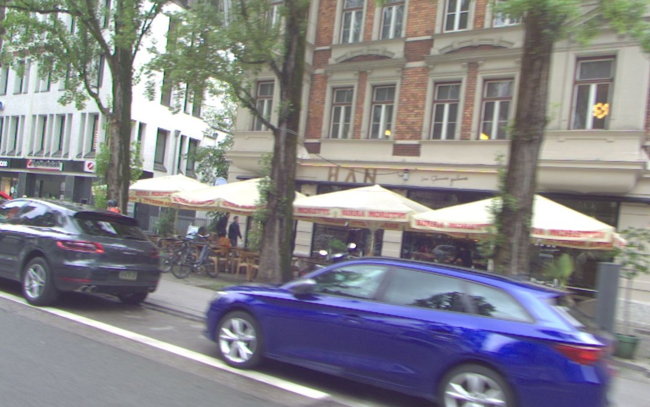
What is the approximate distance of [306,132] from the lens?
836 inches

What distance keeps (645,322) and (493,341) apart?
40.3 feet

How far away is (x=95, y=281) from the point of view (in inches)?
308

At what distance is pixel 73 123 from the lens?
30.4 metres

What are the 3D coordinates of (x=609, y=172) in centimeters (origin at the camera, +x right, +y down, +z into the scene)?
(767, -79, 1389)

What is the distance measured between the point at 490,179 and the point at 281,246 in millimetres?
8103

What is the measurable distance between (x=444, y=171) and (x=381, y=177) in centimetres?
240

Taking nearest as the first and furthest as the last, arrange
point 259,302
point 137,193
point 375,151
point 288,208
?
point 259,302
point 288,208
point 137,193
point 375,151

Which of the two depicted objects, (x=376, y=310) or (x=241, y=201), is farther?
(x=241, y=201)

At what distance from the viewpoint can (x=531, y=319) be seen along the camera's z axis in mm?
4417

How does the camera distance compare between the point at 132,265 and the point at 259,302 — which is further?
the point at 132,265

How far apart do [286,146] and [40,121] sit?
26.2 m

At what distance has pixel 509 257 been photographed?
9.19 meters

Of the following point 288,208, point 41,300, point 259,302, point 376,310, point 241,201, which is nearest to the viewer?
point 376,310

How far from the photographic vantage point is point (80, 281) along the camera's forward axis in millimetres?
7674

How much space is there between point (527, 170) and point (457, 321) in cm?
528

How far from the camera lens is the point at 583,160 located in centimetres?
1410

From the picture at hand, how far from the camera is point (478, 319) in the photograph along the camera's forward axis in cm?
454

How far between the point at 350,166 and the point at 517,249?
1118cm

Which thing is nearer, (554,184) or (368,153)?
(554,184)

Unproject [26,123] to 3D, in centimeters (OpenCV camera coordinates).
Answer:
(-1847, -467, 3317)

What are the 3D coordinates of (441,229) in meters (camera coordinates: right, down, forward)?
(2.49, 0.54, 10.99)

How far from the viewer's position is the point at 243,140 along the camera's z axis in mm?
21338
